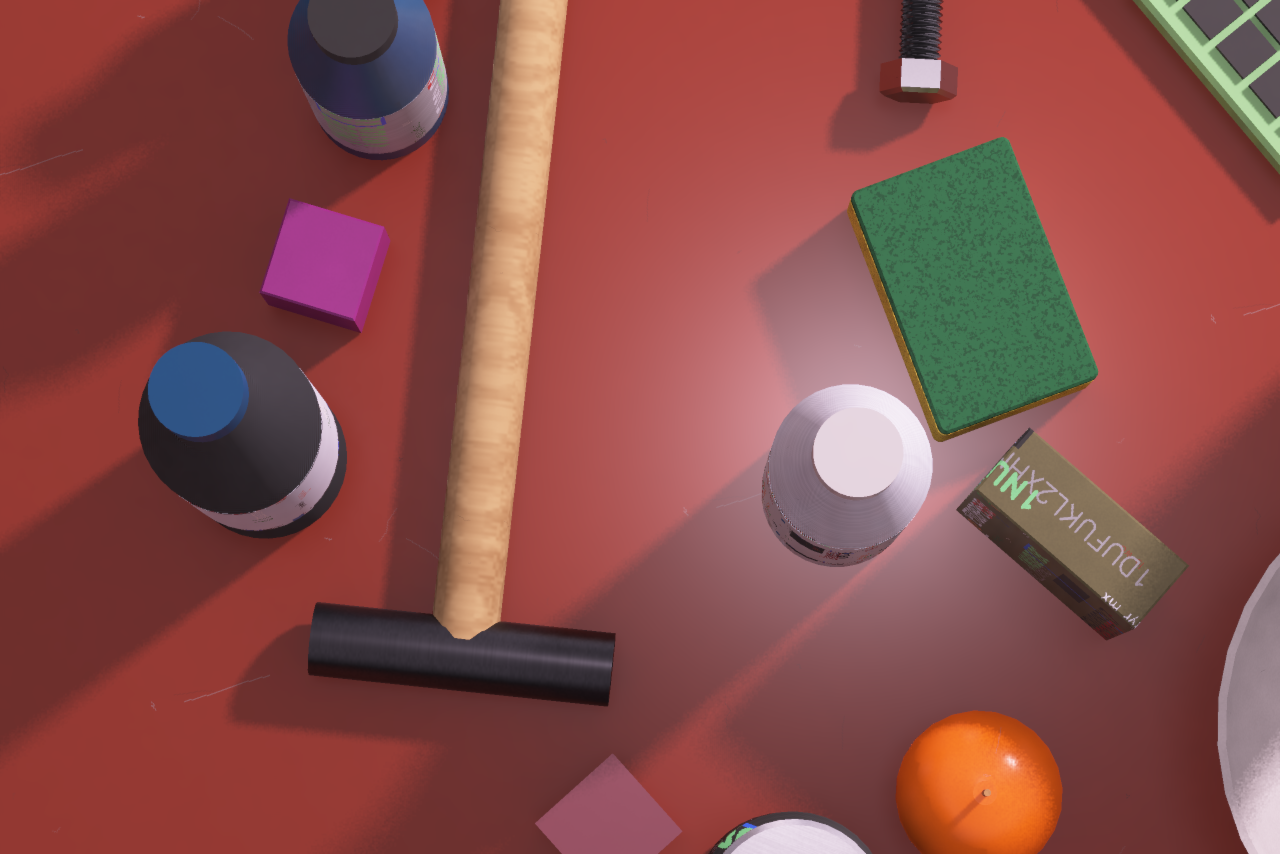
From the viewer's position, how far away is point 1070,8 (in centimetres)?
149.3

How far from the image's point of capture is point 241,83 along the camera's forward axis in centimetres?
149.1

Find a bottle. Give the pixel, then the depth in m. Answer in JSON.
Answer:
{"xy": [845, 475], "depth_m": 1.320}

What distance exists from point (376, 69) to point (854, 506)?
0.22m

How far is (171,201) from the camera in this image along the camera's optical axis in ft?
4.88

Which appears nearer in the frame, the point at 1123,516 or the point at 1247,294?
the point at 1123,516

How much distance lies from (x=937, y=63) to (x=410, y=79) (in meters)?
0.21

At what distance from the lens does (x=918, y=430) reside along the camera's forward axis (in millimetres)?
1364

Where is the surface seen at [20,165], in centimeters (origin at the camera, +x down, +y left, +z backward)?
(-9.8, 23.1, -148.8)

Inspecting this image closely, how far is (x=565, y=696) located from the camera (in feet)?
4.75

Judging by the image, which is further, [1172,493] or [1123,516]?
[1172,493]

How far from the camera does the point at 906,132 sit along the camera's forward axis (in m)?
1.49

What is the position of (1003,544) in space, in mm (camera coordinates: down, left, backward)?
(43, -133, -1455)

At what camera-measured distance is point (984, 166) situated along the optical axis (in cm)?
145.2

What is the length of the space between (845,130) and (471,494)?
197 millimetres

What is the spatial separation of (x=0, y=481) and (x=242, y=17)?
0.642 feet

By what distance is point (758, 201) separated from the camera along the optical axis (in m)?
1.49
